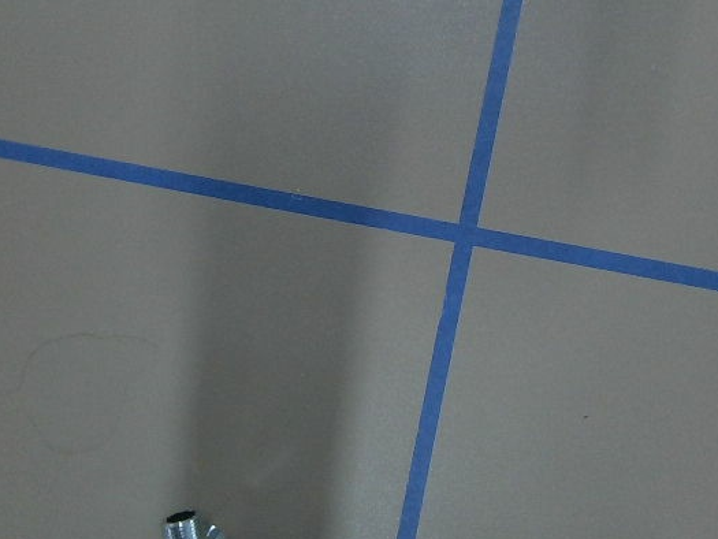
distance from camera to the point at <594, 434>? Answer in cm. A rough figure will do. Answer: Around 34 cm
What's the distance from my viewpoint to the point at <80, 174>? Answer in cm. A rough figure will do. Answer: Around 35 cm
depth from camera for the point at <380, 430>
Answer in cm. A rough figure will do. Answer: Around 35 cm
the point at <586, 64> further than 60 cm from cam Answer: Nope
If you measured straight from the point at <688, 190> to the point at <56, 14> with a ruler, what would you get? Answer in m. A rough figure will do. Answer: Around 0.35 m
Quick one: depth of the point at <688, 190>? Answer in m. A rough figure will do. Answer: Around 0.32 m
